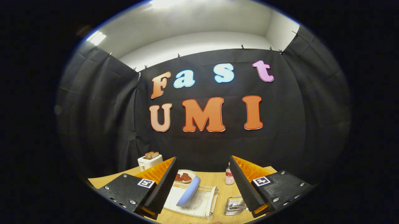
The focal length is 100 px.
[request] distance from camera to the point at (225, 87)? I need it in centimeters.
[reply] About 75.1 cm
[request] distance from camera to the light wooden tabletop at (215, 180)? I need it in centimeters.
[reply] About 53.2 cm
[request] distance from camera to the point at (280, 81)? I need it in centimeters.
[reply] About 63.0 cm
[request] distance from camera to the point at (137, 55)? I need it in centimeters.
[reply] About 119.9 cm
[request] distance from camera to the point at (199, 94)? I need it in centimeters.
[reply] About 79.8 cm
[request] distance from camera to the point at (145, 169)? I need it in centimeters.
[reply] About 49.7 cm
